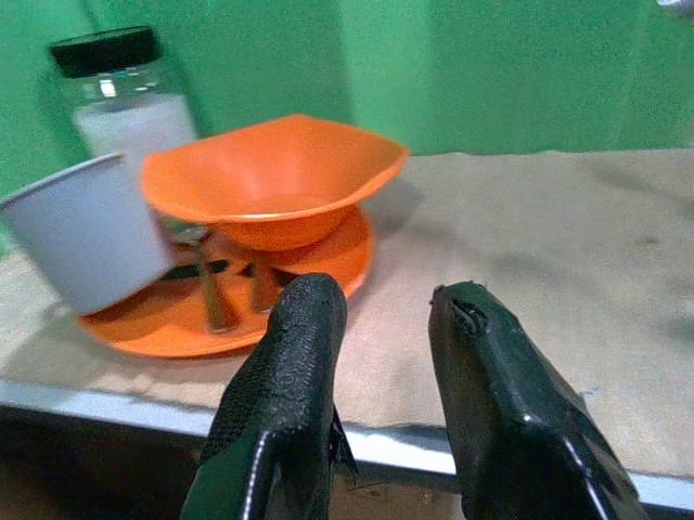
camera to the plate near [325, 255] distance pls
31.3 cm

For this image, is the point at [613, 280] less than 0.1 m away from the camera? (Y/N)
N

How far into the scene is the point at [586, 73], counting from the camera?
37.8 cm

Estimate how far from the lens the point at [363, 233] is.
31.7 cm

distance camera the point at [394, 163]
30.7 cm

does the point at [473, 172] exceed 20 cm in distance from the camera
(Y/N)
Y

